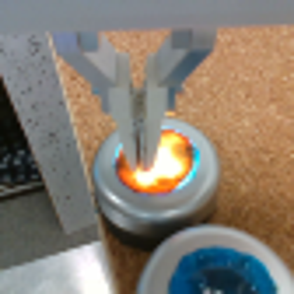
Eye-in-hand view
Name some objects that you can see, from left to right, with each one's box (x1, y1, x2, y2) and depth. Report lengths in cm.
silver metal tin: [94, 119, 220, 238]; 17.5 cm
white bowl: [136, 224, 294, 294]; 14.9 cm

